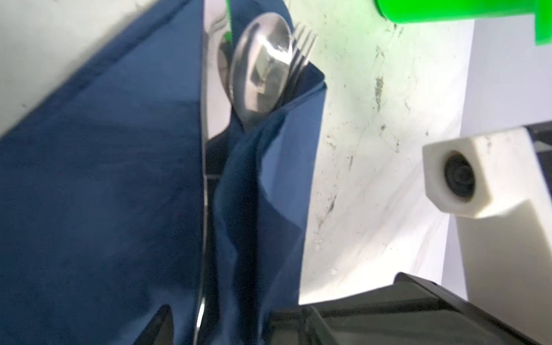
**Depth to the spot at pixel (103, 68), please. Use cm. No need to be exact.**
8

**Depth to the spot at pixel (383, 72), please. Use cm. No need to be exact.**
24

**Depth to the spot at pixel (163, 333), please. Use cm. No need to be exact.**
8

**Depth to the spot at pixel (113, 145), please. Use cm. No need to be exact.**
8

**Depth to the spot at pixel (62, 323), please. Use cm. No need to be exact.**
7

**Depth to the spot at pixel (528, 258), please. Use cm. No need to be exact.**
11

